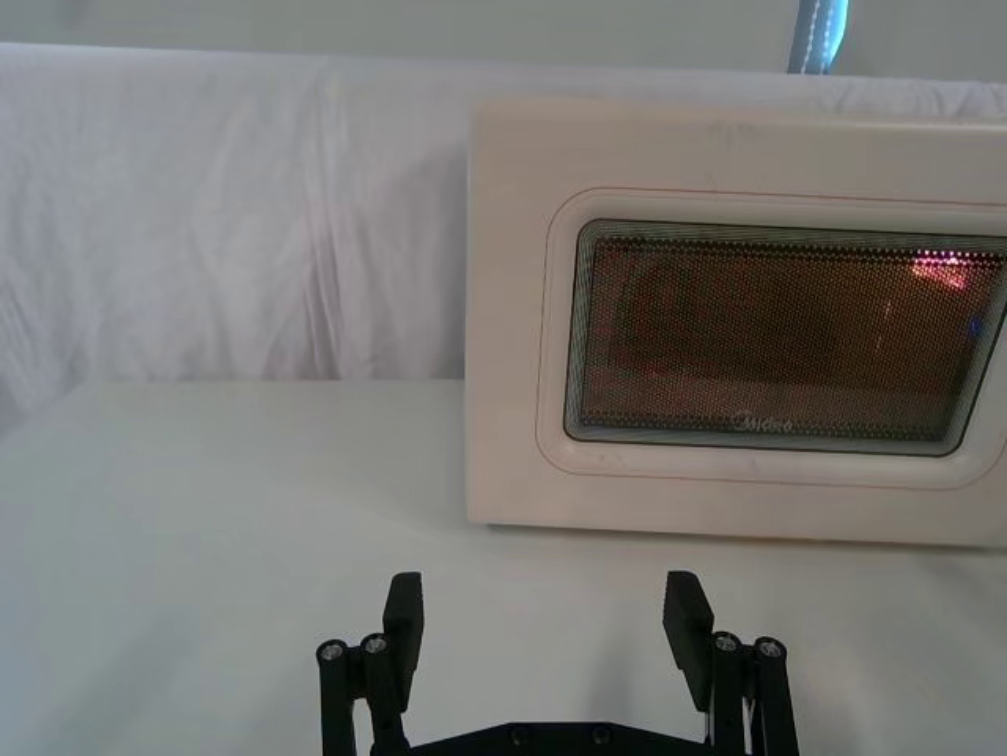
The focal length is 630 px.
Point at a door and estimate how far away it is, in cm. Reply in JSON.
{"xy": [512, 315], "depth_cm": 32.9}
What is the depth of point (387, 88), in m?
0.59
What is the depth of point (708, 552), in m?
0.38
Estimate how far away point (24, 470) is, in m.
0.45
